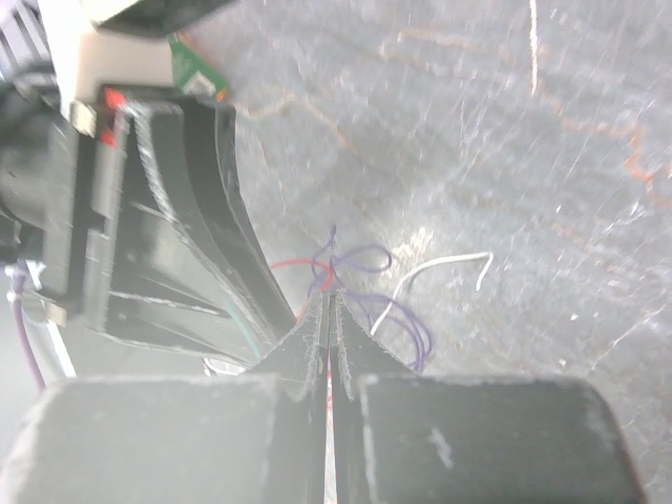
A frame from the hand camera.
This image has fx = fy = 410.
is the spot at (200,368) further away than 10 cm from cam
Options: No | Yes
Yes
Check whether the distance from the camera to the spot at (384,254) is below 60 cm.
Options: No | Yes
Yes
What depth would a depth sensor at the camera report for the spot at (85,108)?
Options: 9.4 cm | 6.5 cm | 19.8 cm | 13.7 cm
13.7 cm
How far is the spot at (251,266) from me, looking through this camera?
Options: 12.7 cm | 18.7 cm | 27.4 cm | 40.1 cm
18.7 cm
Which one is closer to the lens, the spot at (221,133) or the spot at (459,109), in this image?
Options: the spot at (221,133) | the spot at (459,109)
the spot at (221,133)
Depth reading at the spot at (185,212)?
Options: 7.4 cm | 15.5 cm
15.5 cm
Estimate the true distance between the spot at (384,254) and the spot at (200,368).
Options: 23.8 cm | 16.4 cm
16.4 cm
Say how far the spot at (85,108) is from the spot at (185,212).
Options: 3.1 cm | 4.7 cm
4.7 cm
